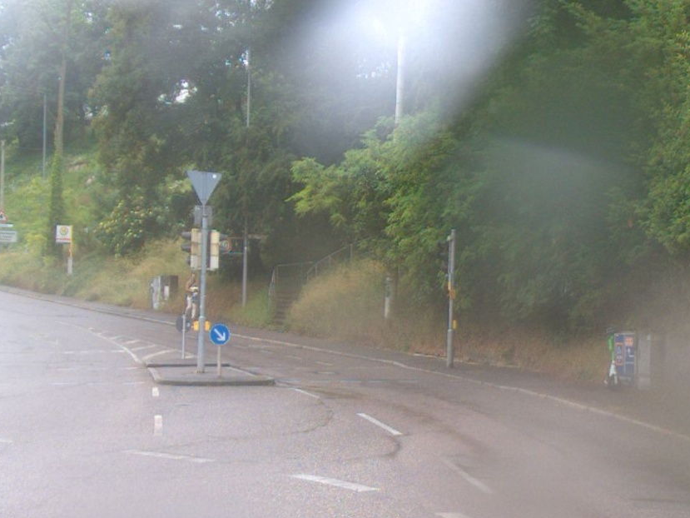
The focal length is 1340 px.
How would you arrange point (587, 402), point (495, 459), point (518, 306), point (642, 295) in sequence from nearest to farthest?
point (495, 459), point (587, 402), point (642, 295), point (518, 306)

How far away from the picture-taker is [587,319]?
3125cm

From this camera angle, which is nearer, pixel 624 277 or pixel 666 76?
pixel 666 76

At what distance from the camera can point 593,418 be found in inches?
834

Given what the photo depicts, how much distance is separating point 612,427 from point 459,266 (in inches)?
674

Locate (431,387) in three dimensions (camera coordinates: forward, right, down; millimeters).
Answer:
(28273, 1835, 2593)

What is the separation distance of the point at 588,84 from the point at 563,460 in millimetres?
12674

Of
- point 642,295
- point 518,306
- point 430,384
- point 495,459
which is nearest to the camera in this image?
point 495,459

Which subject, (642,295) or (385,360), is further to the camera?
(385,360)

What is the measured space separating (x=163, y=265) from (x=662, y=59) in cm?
4077

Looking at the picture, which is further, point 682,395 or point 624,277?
point 624,277

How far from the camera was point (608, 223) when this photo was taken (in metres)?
26.8

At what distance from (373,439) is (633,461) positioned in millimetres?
3818

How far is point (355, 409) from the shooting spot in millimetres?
22115

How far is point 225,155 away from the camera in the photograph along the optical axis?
52.5 meters

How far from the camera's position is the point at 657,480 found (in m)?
14.0

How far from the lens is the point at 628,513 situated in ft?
37.3

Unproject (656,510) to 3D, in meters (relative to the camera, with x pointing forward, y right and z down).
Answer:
(11.50, 2.72, 2.09)

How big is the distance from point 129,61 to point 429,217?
79.0 ft

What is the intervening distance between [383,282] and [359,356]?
499 cm

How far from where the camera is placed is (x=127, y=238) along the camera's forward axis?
68.4 metres

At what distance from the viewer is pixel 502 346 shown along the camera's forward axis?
3497 centimetres

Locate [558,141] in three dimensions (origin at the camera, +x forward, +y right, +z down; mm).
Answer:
(25008, 3985, -2083)
